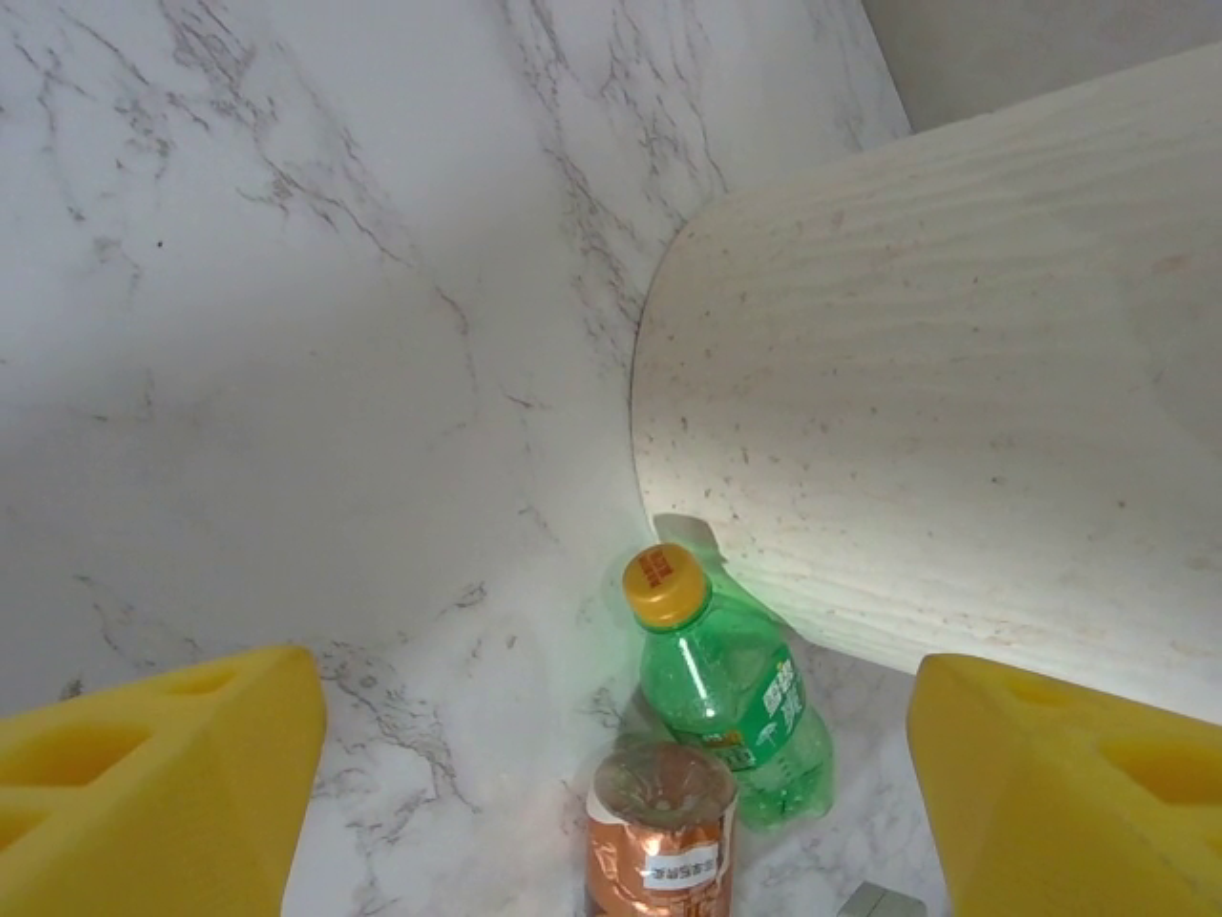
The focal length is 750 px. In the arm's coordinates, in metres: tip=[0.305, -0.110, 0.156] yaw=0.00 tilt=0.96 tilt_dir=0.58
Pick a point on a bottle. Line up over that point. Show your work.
Bottle: at (718, 673)
Spot straight below the gripper: (184, 550)
Offset right in the picture ~ 0.175 m
Offset up in the picture ~ -0.065 m
Picture right, in the arm's axes = (cos(yaw), sin(yaw)) = (cos(0.00), sin(0.00)) = (1.000, 0.000)
Picture up, in the arm's axes = (-sin(yaw), cos(yaw)) = (0.000, 1.000)
Move = offset right * picture right + offset up * picture up = 0.175 * (1.000, 0.000) + (-0.065) * (0.000, 1.000) = (0.175, -0.065) m
Target = tip + move = (0.305, -0.110) + (0.175, -0.065) = (0.480, -0.175) m
Length of the move = sqrt(0.175**2 + (-0.065)**2) = 0.187 m
Lined up already (within 0.02 m)? 0.187 >= 0.02, so no
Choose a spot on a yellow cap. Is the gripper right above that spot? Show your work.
Yellow cap: at (663, 577)
Spot straight below the gripper: (184, 550)
Offset right in the picture ~ 0.150 m
Offset up in the picture ~ -0.025 m
Picture right, in the arm's axes = (cos(yaw), sin(yaw)) = (cos(0.00), sin(0.00)) = (1.000, 0.000)
Picture up, in the arm's axes = (-sin(yaw), cos(yaw)) = (0.000, 1.000)
Move = offset right * picture right + offset up * picture up = 0.150 * (1.000, 0.000) + (-0.025) * (0.000, 1.000) = (0.150, -0.025) m
Target = tip + move = (0.305, -0.110) + (0.150, -0.025) = (0.455, -0.135) m
Length of the move = sqrt(0.150**2 + (-0.025)**2) = 0.152 m
Lined up (within 0.02 m)? 0.152 >= 0.02, so no
